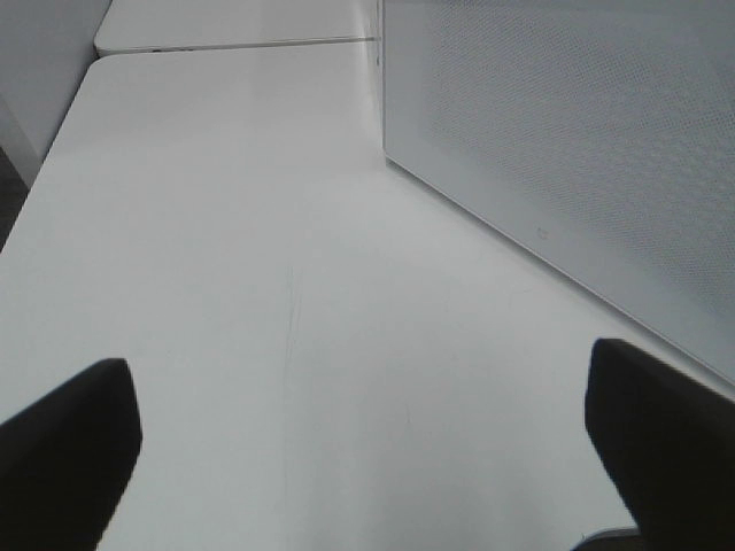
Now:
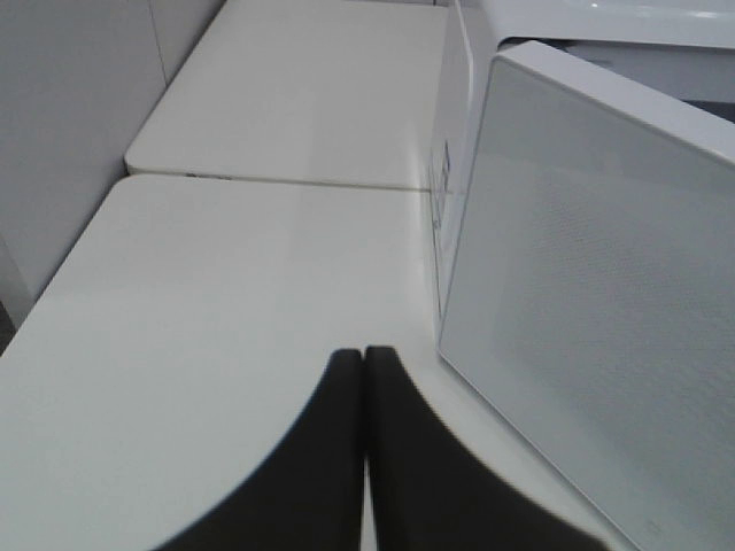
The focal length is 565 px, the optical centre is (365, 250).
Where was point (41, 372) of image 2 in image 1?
[62, 210]
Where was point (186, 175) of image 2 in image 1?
[152, 51]
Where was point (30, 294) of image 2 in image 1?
[37, 154]
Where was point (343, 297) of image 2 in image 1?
[304, 130]
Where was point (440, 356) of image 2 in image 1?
[387, 159]
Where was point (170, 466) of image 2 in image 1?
[180, 257]
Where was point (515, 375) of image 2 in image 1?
[440, 154]
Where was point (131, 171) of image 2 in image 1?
[102, 54]
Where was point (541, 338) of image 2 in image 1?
[452, 112]
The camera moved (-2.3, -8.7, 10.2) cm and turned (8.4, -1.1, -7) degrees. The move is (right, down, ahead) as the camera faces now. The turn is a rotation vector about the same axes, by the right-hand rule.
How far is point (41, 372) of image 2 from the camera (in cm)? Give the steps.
Same point in image 1: (62, 210)
Lens distortion: small
Without the rotation = (62, 210) rotated by (-8.4, 1.1, 7) degrees = (79, 257)
Shift in y = 257 - 372 = -115 px
Pixels from centre = 257 - 250 = 7 px
Depth = (focal length * move down - pixels from centre * move ahead) / shift = (565 * (-8.7) - 7 * 10.2) / (-115) = (-4915.5 - 71.4) / (-115) = -4986.9 / (-115) = 43.4 cm
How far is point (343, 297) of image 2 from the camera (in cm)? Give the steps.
Same point in image 1: (304, 130)
Lens distortion: small
Without the rotation = (304, 130) rotated by (-8.4, 1.1, 7) degrees = (326, 209)
Shift in y = 209 - 297 = -88 px
Pixels from centre = 209 - 250 = -41 px
Depth = (focal length * move down - pixels from centre * move ahead) / shift = (565 * (-8.7) - (-41) * 10.2) / (-88) = (-4915.5 - (-418.2)) / (-88) = -4497.3 / (-88) = 51.1 cm
